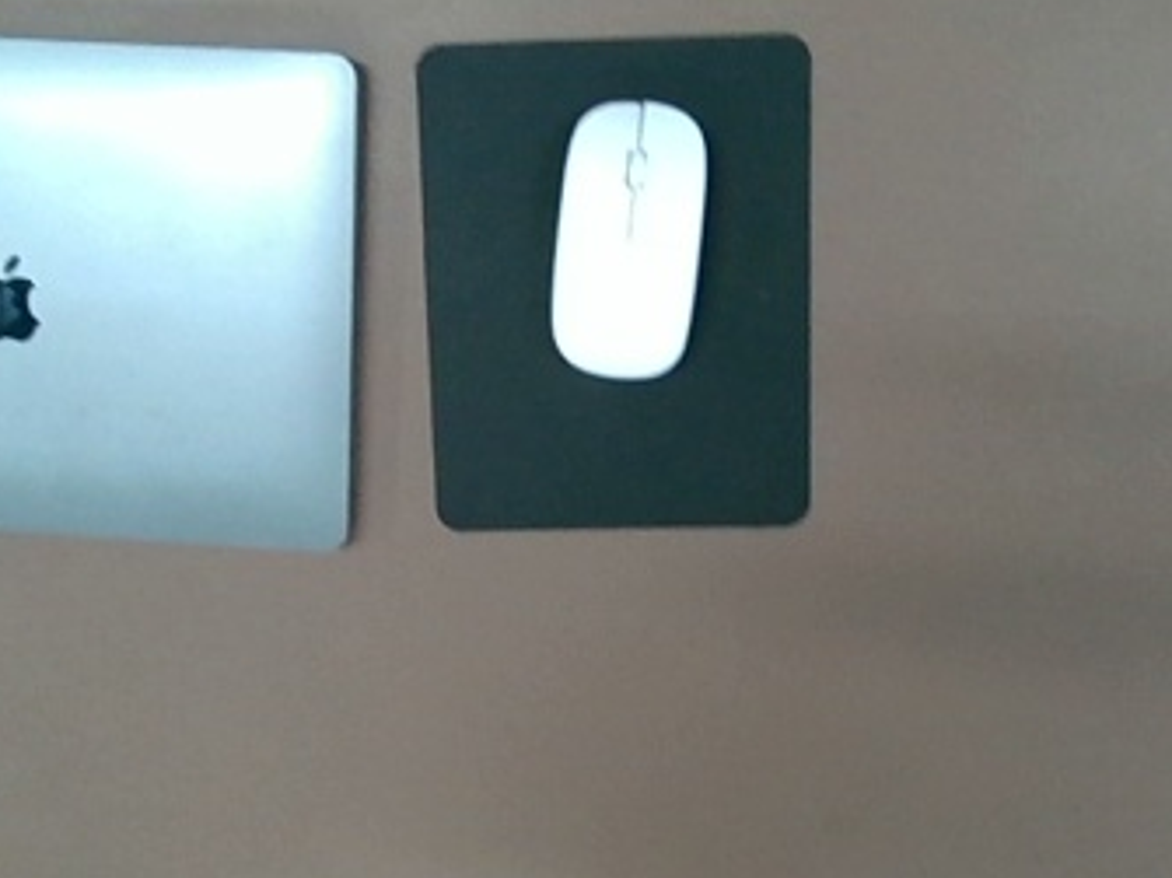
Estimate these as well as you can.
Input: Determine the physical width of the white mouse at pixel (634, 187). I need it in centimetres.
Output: roughly 6.1 centimetres
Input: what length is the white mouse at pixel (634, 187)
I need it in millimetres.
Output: roughly 115 millimetres
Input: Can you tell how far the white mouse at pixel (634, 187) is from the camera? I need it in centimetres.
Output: roughly 55.8 centimetres
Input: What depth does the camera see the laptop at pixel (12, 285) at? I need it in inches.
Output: roughly 22.9 inches
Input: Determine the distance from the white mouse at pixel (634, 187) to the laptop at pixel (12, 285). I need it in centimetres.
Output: roughly 27.1 centimetres
